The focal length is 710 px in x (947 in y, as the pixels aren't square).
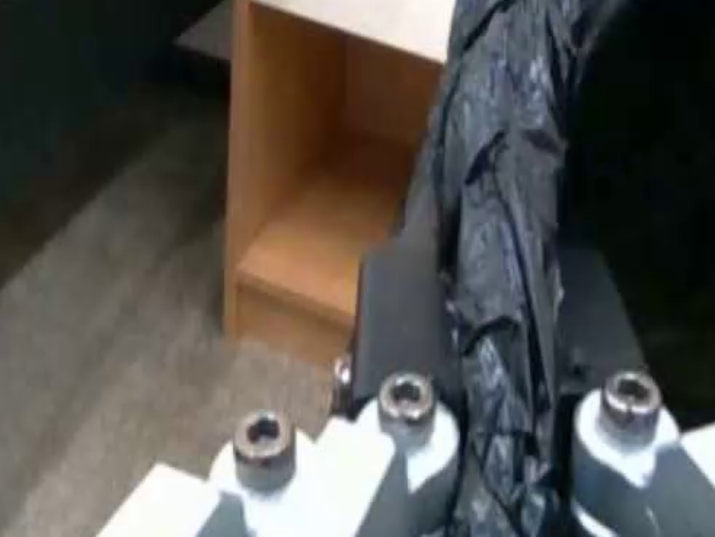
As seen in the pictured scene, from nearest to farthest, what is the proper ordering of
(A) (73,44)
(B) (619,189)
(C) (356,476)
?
(C) (356,476), (B) (619,189), (A) (73,44)

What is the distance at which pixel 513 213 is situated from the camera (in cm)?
10.5

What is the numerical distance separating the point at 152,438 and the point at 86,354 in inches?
4.36

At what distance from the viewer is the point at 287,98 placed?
28.14 inches

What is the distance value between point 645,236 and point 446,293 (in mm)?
107

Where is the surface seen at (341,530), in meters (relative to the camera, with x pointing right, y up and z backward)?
(-0.001, -0.021, -0.078)

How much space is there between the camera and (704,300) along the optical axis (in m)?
0.20

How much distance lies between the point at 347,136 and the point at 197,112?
256 mm

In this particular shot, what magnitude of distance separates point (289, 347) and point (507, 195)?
2.074 feet

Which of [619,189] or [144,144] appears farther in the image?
[144,144]

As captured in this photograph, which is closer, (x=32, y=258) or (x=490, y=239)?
(x=490, y=239)

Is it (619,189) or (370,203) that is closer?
(619,189)

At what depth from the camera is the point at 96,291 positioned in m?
0.76

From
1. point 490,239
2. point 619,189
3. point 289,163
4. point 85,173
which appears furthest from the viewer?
point 85,173

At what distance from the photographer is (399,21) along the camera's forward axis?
0.54 meters

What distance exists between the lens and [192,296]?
770 millimetres

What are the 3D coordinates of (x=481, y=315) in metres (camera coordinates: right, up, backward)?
(0.018, -0.005, -0.100)

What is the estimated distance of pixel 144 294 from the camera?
76.4 centimetres

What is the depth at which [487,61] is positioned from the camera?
0.380 ft

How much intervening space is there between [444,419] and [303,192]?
0.72m

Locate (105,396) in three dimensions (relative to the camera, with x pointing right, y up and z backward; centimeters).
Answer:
(-22.7, -8.7, -66.3)

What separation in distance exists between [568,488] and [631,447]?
0.01 metres

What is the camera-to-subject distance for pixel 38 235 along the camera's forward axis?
31.85 inches
